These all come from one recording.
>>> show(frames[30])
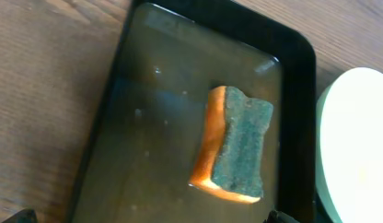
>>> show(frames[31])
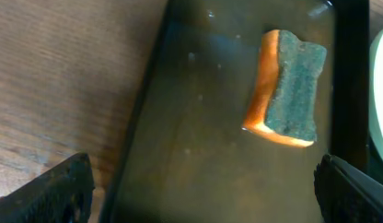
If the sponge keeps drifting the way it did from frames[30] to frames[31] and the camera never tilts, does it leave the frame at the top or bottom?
top
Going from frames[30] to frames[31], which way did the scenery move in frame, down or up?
up
